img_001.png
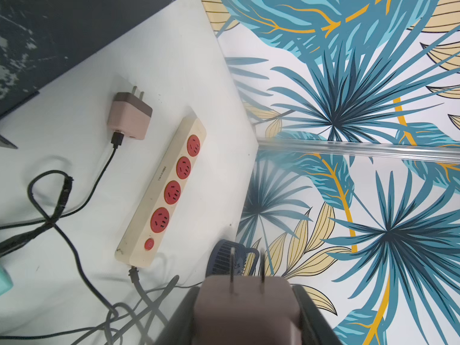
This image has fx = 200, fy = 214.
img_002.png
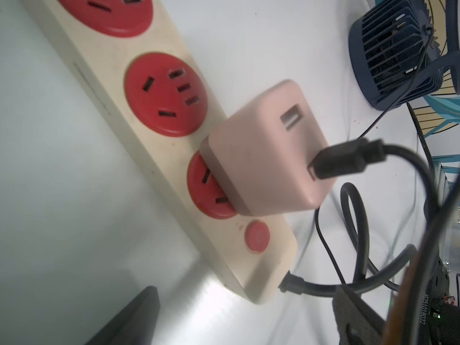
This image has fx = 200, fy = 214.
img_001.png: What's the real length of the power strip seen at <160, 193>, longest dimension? 9.7 inches
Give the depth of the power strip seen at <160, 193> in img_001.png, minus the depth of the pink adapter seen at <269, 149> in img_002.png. 9.6 inches
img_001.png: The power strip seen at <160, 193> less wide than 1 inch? no
